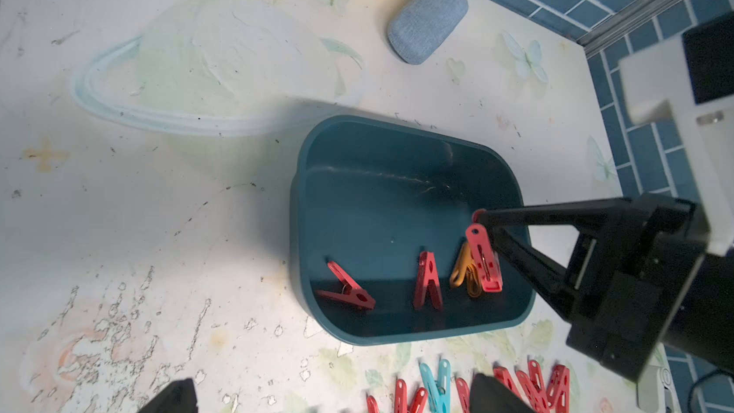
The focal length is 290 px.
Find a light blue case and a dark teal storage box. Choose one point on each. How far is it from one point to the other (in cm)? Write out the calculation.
Light blue case: pixel (421, 26), depth ≈ 35.1 cm
Dark teal storage box: pixel (392, 187), depth ≈ 31.9 cm
Gap in the image plane ≈ 18.7 cm
Depth gap = 35.1 - 31.9 = 3.2 cm
Distance = √(gap in the image plane² + depth gap²) = √(18.7² + 3.2²) = 19.0 cm
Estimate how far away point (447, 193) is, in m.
0.352
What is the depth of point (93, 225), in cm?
20.9
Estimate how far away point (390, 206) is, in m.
0.313
